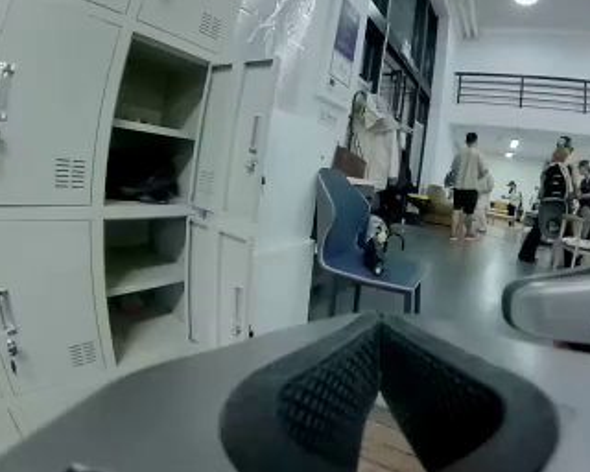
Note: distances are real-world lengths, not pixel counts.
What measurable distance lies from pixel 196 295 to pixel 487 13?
770.4 centimetres

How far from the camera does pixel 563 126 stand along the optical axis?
389.7 centimetres

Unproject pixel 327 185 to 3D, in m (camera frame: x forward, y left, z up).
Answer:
(1.166, -0.132, 0.213)

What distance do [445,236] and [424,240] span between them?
1.892ft

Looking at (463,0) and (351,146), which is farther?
(463,0)

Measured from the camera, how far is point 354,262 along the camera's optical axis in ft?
3.996

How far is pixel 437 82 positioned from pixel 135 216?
6.216 m

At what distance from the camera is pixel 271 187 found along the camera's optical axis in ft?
3.304

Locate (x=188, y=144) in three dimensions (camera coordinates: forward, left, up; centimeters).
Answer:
(90.3, 36.0, 28.6)

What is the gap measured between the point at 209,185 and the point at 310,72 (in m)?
1.324

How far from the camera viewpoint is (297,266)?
1200mm

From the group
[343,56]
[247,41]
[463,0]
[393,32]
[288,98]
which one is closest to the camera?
[247,41]

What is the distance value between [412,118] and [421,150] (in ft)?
2.788

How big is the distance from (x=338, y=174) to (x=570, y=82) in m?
6.825

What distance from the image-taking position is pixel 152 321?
103.2 centimetres

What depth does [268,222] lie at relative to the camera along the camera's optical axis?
1.041 metres

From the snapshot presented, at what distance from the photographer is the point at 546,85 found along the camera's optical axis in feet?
12.741

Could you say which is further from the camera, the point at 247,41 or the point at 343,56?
the point at 343,56

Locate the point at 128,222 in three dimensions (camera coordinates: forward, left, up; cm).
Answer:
(108.7, 65.6, 3.3)

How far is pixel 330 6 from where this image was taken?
1.600m

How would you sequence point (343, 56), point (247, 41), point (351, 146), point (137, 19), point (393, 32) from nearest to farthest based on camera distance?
point (137, 19) → point (247, 41) → point (343, 56) → point (351, 146) → point (393, 32)

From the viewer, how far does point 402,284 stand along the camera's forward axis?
3.349 ft

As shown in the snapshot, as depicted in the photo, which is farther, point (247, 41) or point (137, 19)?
point (247, 41)
